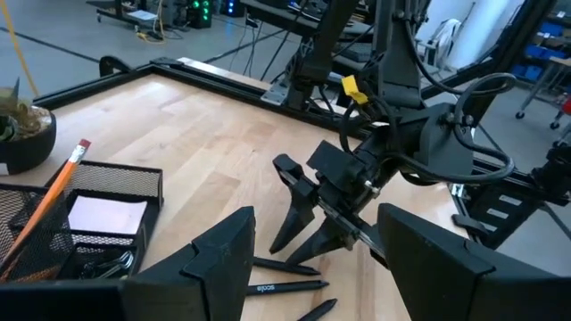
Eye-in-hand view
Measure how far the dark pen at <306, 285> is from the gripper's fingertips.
Roughly 24 cm
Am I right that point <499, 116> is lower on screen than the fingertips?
No
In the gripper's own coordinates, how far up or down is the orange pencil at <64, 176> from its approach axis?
3 cm down
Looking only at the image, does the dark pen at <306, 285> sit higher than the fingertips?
No
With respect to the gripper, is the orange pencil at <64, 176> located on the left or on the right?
Left
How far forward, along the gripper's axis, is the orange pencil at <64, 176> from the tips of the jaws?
Roughly 11 cm
